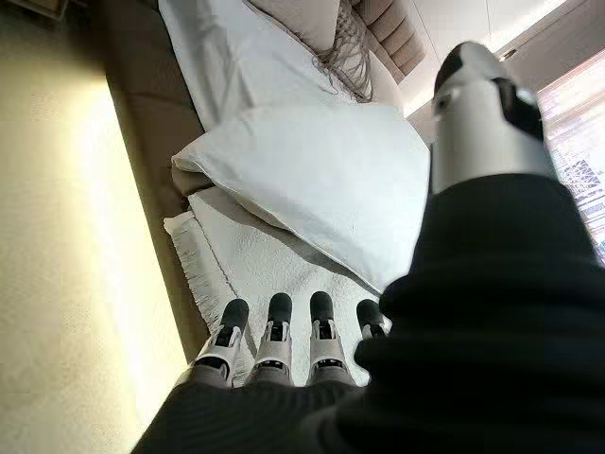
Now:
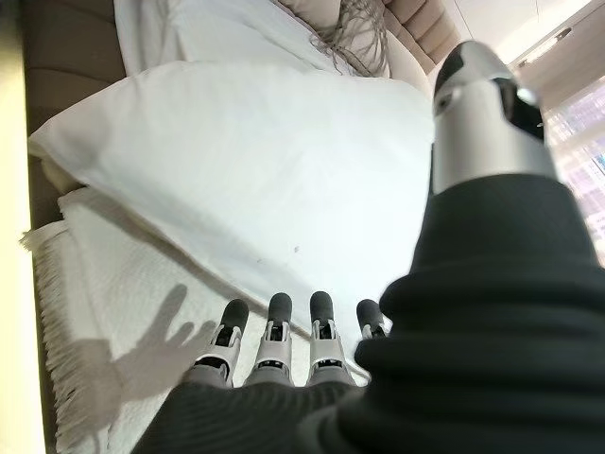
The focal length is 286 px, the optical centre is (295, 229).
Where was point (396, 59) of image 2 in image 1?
[376, 75]
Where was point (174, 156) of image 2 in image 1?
[276, 168]
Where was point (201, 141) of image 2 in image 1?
[289, 159]
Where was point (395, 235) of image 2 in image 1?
[394, 216]
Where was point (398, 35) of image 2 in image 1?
[376, 51]
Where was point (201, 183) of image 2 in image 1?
[293, 184]
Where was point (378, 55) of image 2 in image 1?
[363, 74]
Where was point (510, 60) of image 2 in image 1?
hidden
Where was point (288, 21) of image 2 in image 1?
[296, 46]
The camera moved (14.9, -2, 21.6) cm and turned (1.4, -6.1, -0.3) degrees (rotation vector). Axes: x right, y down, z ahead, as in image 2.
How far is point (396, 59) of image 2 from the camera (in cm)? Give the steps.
In image 1: (376, 75)
Lens distortion: small
Corrected for the turn = (376, 75) rotated by (-1.4, 6.1, 0.3) degrees = (410, 79)
Shift in y = 79 - 59 = 20 px
Pixels from centre = 79 - 229 = -150 px
Depth = (focal length * move down - pixels from centre * move ahead) / shift = (286 * (-2) - (-150) * 21.6) / 20 = (-572 - (-3240)) / 20 = 2668 / 20 = 133.4 cm
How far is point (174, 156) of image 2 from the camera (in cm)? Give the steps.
In image 1: (276, 168)
Lens distortion: small
Corrected for the turn = (276, 168) rotated by (-1.4, 6.1, 0.3) degrees = (307, 175)
Shift in x = 307 - 174 = 133 px
Pixels from centre = 307 - 295 = 12 px
Depth = (focal length * move right - pixels from centre * move ahead) / shift = (286 * 14.9 - 12 * 21.6) / 133 = (4261.4 - 259.2) / 133 = 4002.2 / 133 = 30.1 cm
